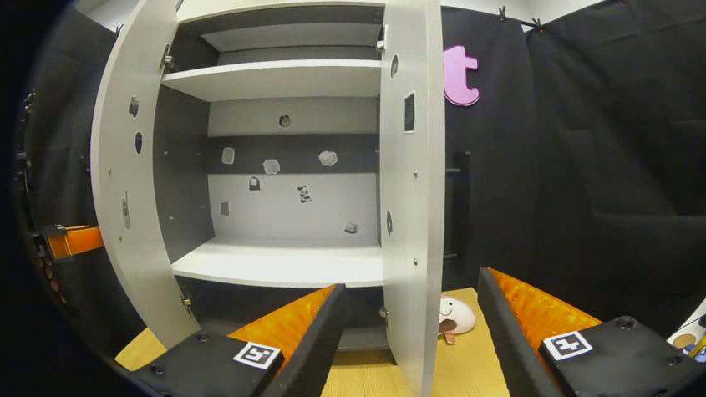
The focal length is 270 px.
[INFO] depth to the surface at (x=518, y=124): 34.3 inches
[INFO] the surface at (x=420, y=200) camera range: 9.1 inches
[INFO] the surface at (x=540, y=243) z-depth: 37.3 inches
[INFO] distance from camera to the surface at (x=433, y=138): 7.9 inches
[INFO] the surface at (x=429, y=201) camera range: 8.4 inches
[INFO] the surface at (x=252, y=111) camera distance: 26.5 inches
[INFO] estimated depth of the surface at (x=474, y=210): 36.2 inches
